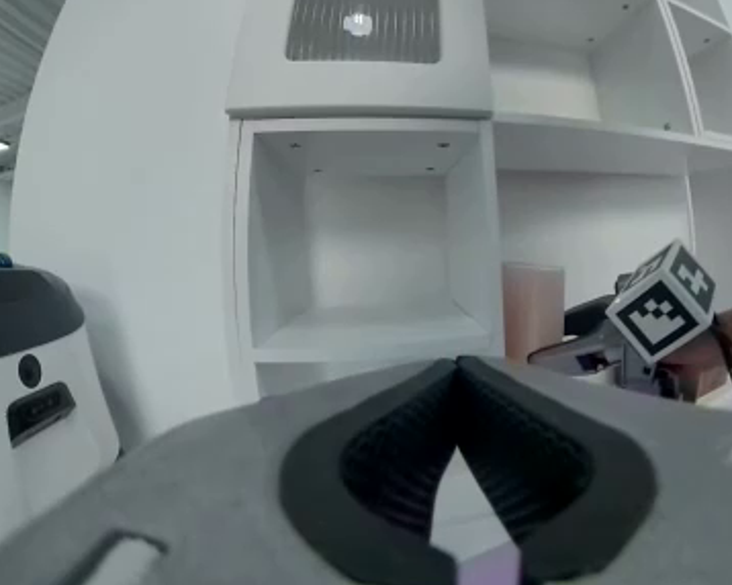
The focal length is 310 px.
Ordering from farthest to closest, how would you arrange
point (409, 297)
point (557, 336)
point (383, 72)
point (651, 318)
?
point (409, 297)
point (557, 336)
point (383, 72)
point (651, 318)

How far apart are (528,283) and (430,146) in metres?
0.210

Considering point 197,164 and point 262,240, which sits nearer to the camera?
point 262,240

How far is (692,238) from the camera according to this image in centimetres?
52.0

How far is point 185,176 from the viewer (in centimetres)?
62.8

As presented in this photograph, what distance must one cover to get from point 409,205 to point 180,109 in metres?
0.568

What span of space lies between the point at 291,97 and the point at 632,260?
0.775 m

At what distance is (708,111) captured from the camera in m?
0.353

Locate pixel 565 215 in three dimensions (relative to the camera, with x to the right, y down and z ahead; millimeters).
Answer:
(427, -152, 559)

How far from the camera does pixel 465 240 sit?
413mm

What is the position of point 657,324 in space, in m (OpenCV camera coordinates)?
(0.230, 0.042, 0.186)

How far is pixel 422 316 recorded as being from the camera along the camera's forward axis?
44.3cm

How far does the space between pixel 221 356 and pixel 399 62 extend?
25.44 inches

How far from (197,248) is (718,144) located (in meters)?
1.034

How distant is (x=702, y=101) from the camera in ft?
1.175

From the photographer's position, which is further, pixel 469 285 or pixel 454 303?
pixel 454 303

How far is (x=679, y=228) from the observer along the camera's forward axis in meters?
0.527

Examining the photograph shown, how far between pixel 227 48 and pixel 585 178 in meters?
0.883

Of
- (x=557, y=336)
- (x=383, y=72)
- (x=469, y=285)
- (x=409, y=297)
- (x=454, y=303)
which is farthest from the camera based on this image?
(x=409, y=297)

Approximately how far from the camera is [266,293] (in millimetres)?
382

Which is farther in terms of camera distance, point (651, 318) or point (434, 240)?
point (434, 240)

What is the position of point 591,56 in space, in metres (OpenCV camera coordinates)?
(0.509, -0.542, 0.447)

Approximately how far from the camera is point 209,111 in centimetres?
59.6
